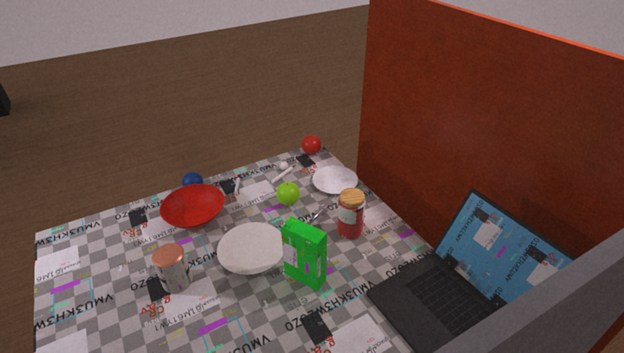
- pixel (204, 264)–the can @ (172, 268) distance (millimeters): 136
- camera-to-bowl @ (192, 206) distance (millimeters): 1186
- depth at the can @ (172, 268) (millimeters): 884
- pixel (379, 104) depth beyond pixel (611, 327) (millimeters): 515
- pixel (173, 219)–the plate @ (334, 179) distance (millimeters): 529
